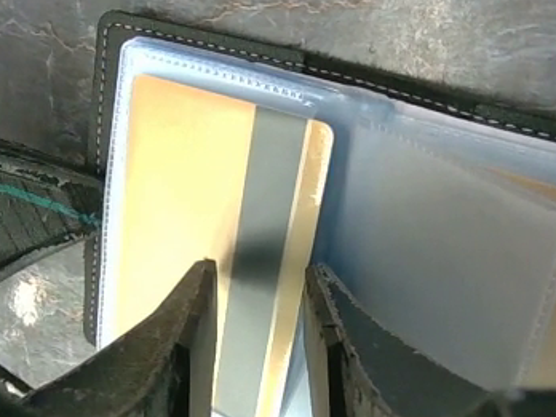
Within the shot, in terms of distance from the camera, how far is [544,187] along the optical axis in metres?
0.123

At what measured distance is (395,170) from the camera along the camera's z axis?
136 mm

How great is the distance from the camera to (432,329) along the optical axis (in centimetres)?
13.9

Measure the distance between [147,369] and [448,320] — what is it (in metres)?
0.075

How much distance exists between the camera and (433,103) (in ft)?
0.444

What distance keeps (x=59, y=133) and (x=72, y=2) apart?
0.040 meters

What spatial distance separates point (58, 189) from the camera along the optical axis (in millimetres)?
170

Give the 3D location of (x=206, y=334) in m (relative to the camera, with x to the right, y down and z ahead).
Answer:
(-0.014, 0.025, 0.123)

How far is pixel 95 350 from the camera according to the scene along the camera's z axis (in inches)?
8.20

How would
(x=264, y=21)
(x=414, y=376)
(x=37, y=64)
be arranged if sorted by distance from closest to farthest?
(x=414, y=376), (x=264, y=21), (x=37, y=64)

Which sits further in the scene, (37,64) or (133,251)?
(37,64)

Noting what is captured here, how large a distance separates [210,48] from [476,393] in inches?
4.41

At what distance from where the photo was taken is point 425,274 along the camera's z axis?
138 millimetres

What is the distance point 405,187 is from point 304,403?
0.199 ft

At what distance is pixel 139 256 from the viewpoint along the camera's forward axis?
0.166 meters

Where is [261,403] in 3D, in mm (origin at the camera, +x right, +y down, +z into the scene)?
(-4, 49, 159)

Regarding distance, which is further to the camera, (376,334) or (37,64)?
(37,64)

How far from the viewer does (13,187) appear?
165 mm

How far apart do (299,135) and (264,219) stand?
0.022 metres

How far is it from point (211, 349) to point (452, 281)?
54 millimetres

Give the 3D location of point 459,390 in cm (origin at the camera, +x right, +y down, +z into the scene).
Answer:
(2.2, 2.2, 7.7)

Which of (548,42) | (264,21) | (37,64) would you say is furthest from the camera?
(37,64)

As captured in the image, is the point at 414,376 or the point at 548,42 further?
the point at 548,42
